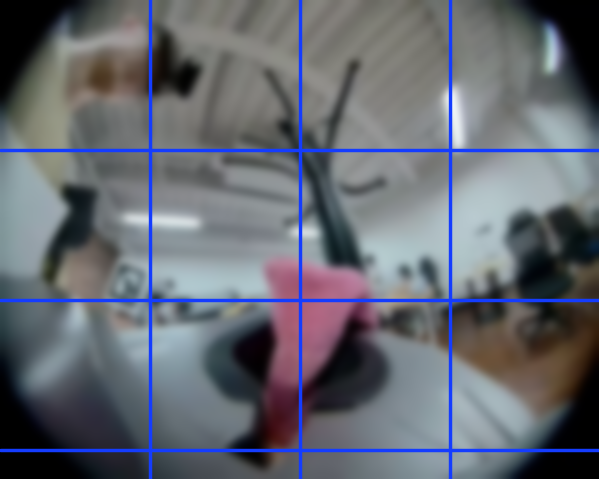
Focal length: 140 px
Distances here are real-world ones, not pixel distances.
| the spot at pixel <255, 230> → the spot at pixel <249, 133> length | 2.7 meters. |
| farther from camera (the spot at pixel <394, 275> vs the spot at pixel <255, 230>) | The spot at pixel <255, 230>. |
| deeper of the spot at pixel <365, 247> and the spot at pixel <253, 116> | The spot at pixel <365, 247>. |
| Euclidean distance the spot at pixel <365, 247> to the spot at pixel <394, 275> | 1.0 meters. |
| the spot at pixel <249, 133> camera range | 1.2 meters. |
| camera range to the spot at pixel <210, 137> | 1.3 meters. |
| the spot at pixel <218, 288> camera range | 2.9 meters. |
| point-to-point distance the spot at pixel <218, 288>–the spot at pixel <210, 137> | 2.9 meters. |
